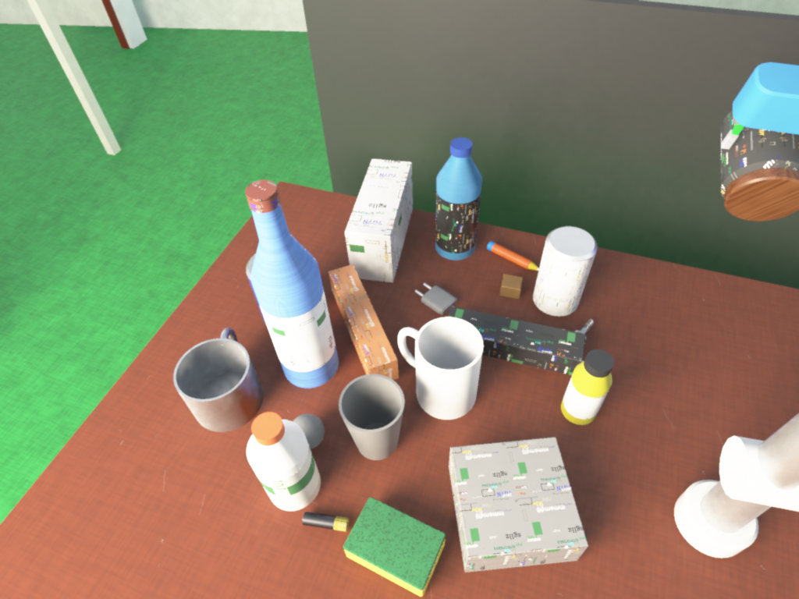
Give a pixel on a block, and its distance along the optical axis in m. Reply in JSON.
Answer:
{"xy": [511, 286], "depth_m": 0.793}

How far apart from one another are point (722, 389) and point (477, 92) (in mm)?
631

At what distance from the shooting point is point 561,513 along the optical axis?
547 mm

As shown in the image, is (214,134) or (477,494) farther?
(214,134)

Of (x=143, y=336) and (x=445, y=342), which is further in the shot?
(x=143, y=336)

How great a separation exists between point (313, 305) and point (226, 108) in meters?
2.28

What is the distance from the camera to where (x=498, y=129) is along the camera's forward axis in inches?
39.89

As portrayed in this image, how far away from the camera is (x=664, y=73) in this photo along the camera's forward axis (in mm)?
842

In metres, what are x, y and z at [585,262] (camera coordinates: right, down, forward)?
(0.242, -0.048, 0.696)

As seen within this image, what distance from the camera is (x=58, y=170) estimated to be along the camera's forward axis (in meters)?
2.28

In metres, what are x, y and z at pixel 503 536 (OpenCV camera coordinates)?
(0.104, 0.237, 0.535)

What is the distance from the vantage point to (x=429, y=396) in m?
0.65

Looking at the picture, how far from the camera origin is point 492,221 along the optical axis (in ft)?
3.88

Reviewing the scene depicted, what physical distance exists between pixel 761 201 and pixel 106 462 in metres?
0.81

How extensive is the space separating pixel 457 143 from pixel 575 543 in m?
0.51

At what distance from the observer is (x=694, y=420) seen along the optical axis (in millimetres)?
668

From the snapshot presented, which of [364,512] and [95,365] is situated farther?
[95,365]

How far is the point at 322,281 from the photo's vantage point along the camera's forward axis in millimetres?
845
